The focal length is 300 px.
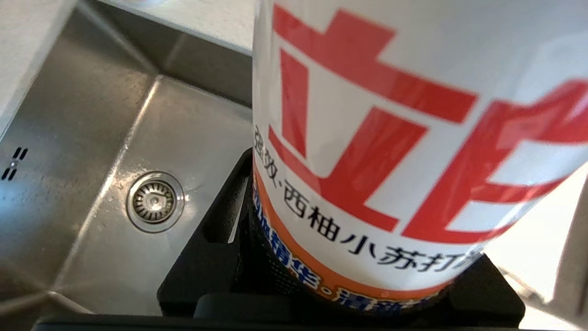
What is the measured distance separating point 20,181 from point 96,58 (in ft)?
0.69

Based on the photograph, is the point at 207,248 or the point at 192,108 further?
the point at 192,108

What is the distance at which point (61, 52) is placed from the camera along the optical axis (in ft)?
1.34

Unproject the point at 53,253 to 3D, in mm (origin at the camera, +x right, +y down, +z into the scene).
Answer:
(-419, 145, 513)

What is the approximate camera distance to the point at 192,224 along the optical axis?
0.56 metres

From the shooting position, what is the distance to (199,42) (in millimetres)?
390

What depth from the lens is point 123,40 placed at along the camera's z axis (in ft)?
1.57

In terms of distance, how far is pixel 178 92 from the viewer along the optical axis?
0.60 metres

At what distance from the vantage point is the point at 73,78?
0.44 meters

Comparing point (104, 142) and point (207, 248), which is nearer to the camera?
point (207, 248)

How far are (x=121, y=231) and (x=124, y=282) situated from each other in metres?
0.09

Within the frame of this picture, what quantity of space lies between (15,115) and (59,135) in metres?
0.06

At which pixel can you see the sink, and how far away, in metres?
(92, 137), 0.506 metres

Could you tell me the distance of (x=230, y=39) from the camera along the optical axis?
0.37 meters

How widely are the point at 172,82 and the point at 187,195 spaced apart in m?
0.23

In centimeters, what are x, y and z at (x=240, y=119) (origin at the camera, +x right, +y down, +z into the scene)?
(-10.4, -9.7, 57.7)

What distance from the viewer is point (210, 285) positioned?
7.0 cm
